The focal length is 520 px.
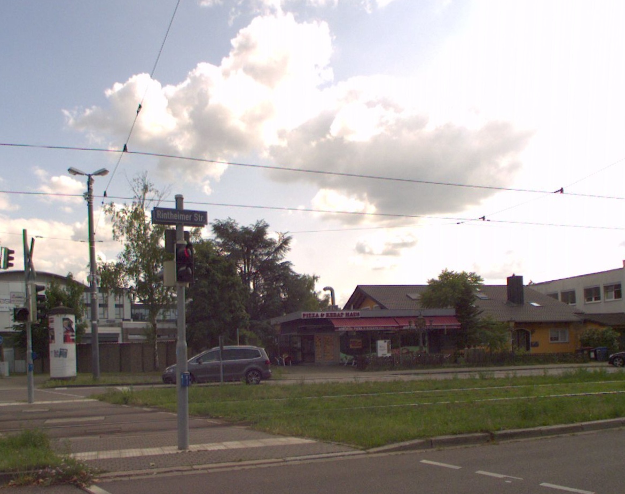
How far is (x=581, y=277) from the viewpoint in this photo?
196 feet

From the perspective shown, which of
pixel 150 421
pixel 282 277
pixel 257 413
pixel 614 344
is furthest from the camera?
pixel 282 277

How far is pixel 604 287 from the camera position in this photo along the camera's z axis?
187ft

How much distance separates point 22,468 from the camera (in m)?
5.27

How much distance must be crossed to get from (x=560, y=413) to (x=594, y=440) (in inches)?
72.3

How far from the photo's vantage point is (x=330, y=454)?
6.66 metres

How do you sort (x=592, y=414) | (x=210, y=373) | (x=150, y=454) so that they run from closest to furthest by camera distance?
(x=150, y=454) → (x=592, y=414) → (x=210, y=373)

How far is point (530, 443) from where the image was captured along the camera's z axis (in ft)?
24.4

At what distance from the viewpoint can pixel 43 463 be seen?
5409 millimetres

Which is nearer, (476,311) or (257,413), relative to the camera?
(257,413)

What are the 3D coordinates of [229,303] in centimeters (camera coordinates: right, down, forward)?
(-545, 359, 3300)

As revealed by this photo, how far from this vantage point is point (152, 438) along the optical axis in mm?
7845

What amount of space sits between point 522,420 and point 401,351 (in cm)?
3085

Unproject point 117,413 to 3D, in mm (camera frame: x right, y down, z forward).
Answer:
(-4817, 3977, 11843)

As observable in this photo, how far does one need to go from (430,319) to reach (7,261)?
25276 mm

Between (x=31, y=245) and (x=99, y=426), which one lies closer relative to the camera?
(x=99, y=426)

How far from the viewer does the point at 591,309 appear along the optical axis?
191ft

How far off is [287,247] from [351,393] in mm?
52520

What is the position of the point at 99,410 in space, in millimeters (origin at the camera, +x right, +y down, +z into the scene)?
(-5442, 4049, 12240)

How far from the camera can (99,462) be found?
6.08 metres

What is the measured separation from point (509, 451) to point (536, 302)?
47.3m

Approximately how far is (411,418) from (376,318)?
28832 millimetres

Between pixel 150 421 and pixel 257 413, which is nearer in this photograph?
pixel 150 421
